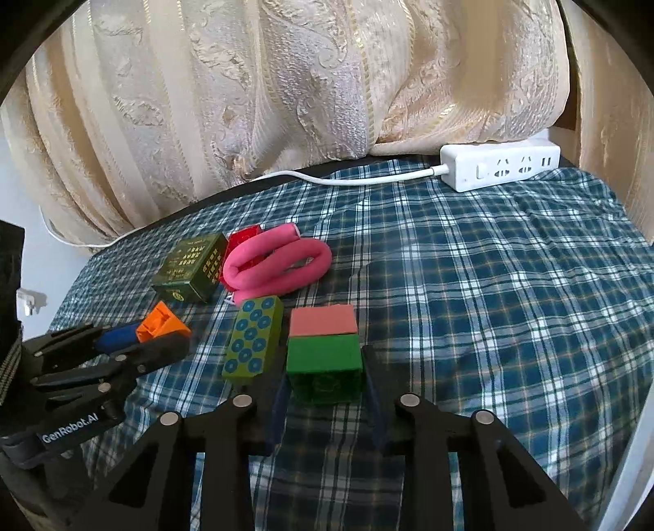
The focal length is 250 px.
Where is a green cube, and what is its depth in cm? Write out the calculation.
Position in the image: (323, 366)
Edge pixels: (286, 371), (362, 367)
Span in pixels = sqrt((362 - 286)**2 + (371 - 367)**2) = 76 px
True span ~ 3.1 cm
Distance from the camera = focal length * true span / span in pixels = 250 * 3.1 / 76 = 10.2 cm
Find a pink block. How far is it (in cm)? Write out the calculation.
Position in the image: (337, 320)
Edge pixels: (290, 322), (355, 318)
Span in pixels = sqrt((355 - 290)**2 + (322 - 318)**2) = 65 px
True span ~ 3.1 cm
Distance from the camera = focal length * true span / span in pixels = 250 * 3.1 / 65 = 11.9 cm
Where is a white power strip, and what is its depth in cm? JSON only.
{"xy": [473, 164], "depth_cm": 19.8}
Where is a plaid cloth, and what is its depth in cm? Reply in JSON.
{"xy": [507, 299], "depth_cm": 13.1}
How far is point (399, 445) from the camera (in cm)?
6.3
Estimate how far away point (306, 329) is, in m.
0.116
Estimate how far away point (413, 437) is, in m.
0.062
